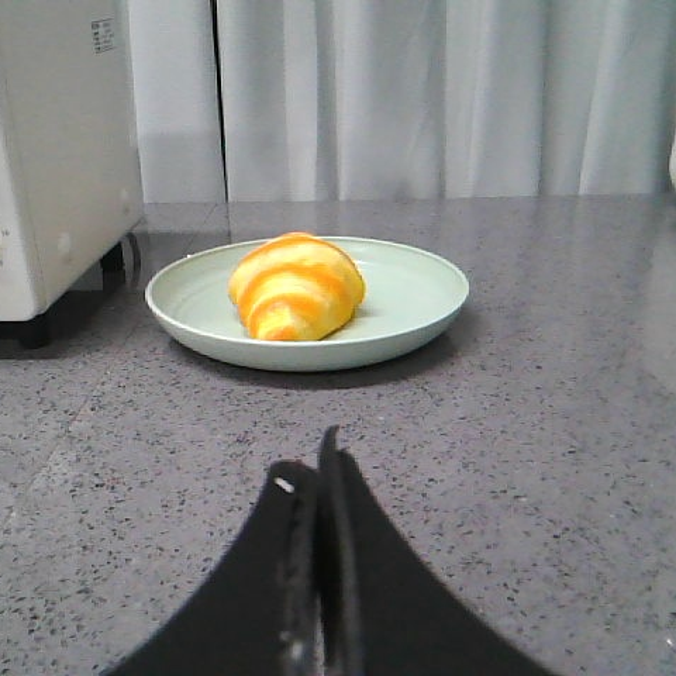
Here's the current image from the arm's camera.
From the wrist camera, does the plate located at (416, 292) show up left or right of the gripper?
Right, as far as I can tell.
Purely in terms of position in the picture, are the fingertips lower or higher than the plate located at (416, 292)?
The fingertips are lower in the picture.
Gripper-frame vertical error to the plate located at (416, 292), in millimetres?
Move the gripper 72 millimetres down.
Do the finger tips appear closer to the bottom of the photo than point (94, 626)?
Nope.
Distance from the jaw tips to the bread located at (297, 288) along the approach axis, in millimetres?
Something like 273 millimetres.
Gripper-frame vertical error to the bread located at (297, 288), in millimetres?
You'd move 48 millimetres down.
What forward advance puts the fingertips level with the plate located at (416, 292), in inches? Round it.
About 13 inches, forward only.
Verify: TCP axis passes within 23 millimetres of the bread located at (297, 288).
nope
